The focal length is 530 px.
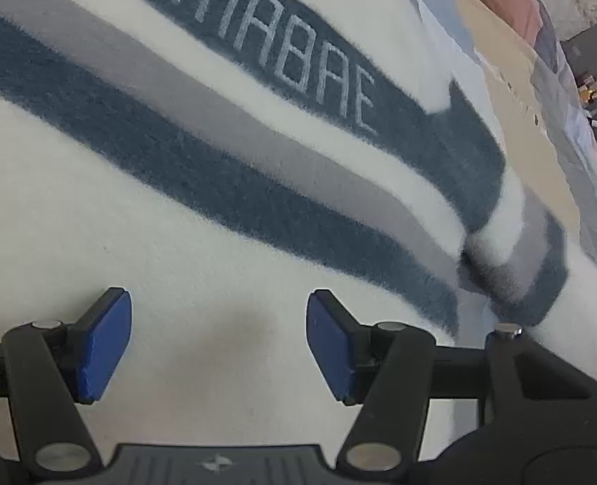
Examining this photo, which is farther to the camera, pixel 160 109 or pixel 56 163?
pixel 160 109

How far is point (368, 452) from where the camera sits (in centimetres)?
6.8

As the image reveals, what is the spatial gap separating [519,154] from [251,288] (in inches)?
21.59

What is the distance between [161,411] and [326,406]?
70mm

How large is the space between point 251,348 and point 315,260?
53 millimetres

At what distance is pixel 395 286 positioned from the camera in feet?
0.841

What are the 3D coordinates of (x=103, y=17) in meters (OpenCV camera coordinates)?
(-0.075, -0.088, 0.182)

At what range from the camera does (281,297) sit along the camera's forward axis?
200mm

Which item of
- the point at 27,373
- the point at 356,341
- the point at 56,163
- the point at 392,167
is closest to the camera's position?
the point at 27,373

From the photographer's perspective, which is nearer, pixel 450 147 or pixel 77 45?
pixel 77 45

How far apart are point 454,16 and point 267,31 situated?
19.01 inches

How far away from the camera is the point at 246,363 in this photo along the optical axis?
18.0 centimetres

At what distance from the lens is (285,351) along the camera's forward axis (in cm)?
19.2

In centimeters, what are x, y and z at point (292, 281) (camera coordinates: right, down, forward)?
(-0.2, 1.5, 20.6)

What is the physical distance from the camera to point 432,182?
32.1 cm

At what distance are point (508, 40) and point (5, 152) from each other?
0.847 meters

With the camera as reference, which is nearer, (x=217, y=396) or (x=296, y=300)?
(x=217, y=396)

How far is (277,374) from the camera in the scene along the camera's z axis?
0.610 feet

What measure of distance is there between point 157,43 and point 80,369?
0.151 m

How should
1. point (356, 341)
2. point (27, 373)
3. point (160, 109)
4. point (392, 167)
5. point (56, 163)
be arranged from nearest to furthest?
1. point (27, 373)
2. point (356, 341)
3. point (56, 163)
4. point (160, 109)
5. point (392, 167)

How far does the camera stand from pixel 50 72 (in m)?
0.156

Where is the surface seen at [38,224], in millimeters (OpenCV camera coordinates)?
(-76, -4, 140)

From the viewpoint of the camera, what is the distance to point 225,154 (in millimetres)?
204
